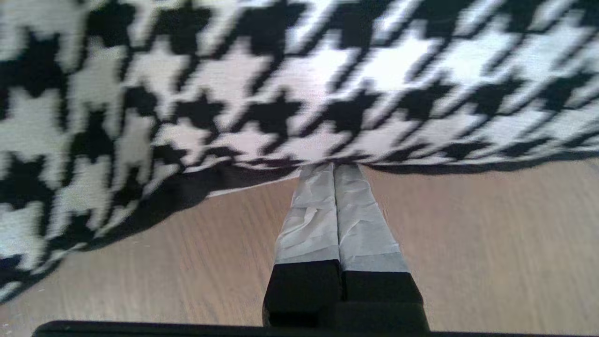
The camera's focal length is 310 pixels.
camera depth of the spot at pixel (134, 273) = 26.8 centimeters
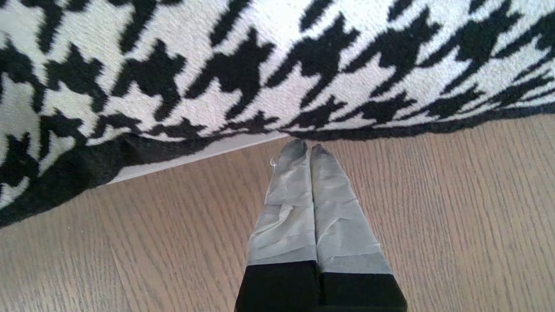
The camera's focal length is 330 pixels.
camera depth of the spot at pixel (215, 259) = 27.8 centimeters
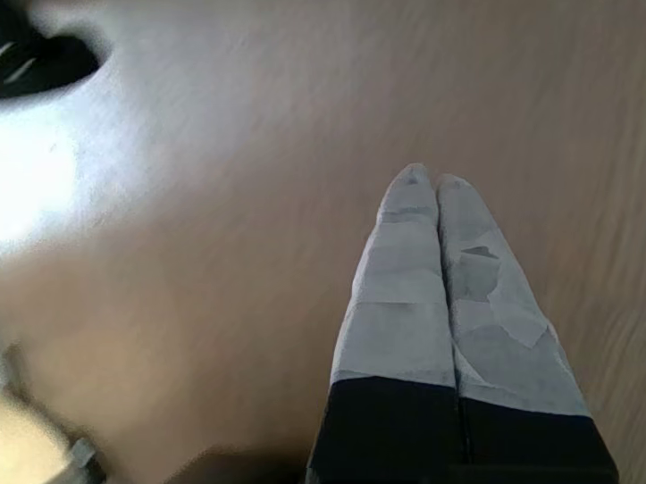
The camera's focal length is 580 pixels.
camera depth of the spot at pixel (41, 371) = 113.3 centimeters
